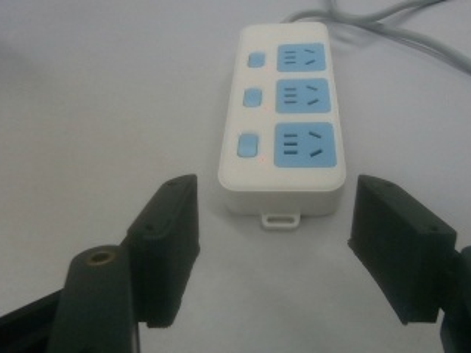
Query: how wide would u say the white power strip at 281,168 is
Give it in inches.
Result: About 2.7 in.
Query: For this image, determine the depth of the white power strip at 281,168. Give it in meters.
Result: About 0.177 m.
